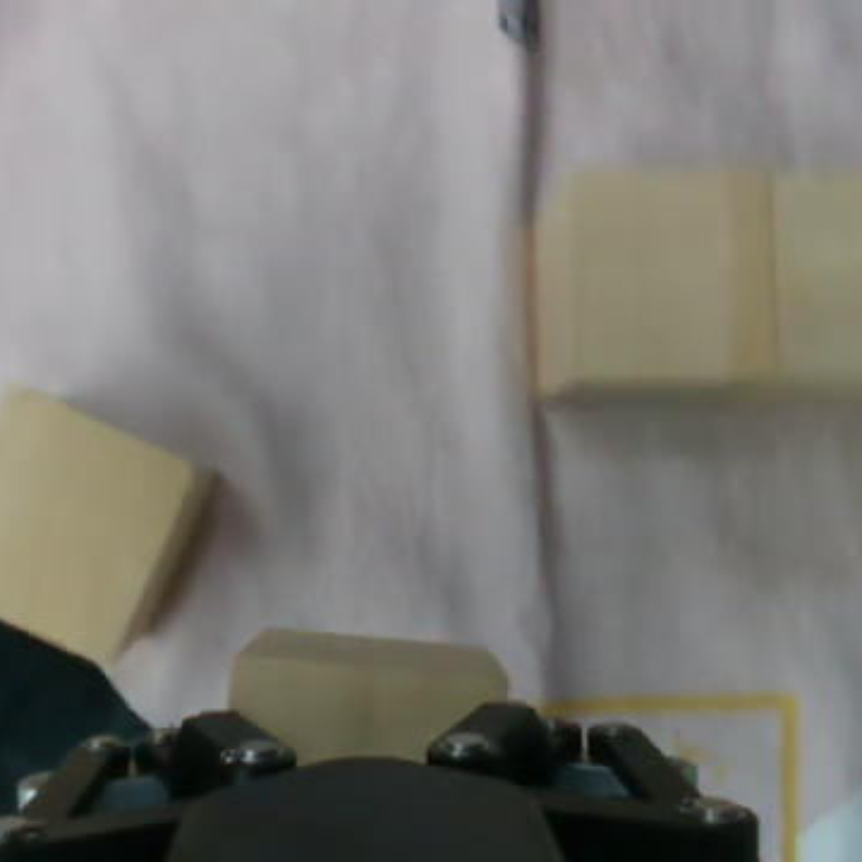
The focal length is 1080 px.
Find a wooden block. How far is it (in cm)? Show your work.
Position in the image: (68, 525)
Endpoints: (19, 629), (112, 429)
Size in the image = √((112 - 19)² + (629 - 429)²) = 221 px
Physical size ≈ 6.1 cm
Depth = focal length · physical size / size in the image = 1080 · 6.1 / 221 = 29.8 cm
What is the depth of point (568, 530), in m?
0.365
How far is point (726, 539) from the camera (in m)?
0.366
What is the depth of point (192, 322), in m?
0.365
